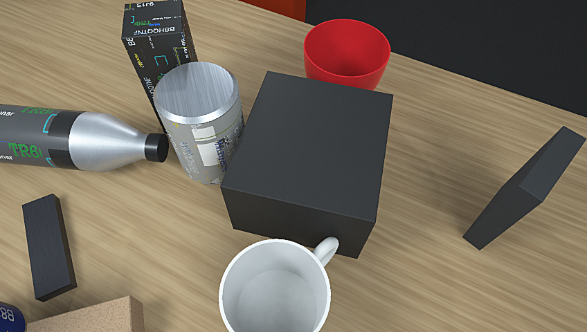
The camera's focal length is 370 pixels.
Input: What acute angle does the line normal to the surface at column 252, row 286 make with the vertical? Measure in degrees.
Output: 1°
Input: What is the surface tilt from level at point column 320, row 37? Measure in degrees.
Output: 85°
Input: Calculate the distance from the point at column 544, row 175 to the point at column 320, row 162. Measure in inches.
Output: 6.8 inches
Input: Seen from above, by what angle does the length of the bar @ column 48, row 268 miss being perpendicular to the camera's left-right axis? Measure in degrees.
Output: 29°
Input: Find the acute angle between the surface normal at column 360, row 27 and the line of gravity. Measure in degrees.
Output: 88°
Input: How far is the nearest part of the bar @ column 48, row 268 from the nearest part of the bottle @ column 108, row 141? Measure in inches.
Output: 1.0 inches
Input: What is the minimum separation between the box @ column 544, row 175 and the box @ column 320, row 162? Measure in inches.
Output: 3.8 inches
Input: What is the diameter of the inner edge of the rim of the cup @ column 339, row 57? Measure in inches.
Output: 3.5 inches
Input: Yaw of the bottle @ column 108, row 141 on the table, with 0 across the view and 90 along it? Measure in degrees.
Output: 6°
